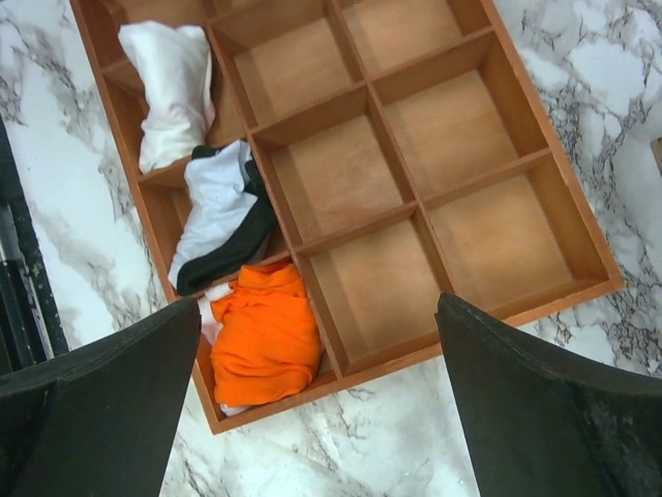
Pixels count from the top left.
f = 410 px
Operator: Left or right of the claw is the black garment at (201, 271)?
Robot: left
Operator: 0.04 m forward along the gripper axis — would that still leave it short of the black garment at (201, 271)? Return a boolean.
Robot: True
